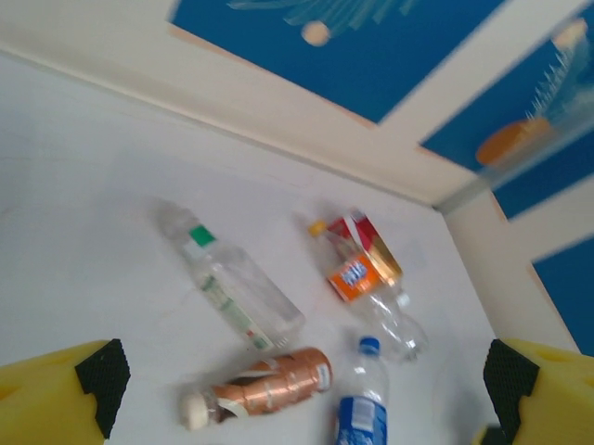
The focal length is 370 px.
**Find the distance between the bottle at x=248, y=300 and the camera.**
roughly 41.2 cm

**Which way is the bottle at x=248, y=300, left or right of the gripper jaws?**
left

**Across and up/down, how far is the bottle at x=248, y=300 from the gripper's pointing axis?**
5.9 cm to the left, 18.7 cm down

